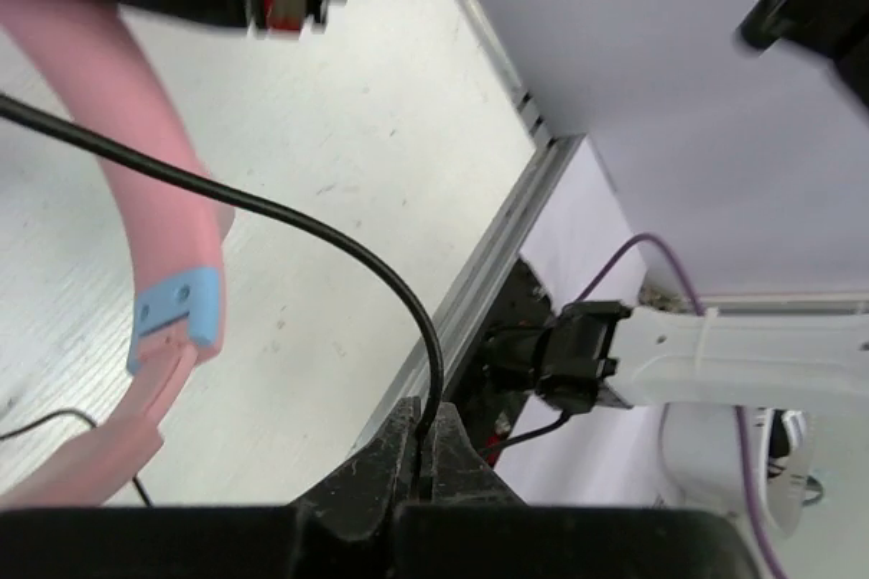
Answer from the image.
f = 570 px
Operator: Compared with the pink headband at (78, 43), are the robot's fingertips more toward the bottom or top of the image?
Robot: bottom
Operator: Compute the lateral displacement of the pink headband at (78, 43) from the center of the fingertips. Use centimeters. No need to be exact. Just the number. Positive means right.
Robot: -9
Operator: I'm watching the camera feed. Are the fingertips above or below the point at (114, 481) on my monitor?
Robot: above
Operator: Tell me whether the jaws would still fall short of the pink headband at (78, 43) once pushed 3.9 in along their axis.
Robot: nope
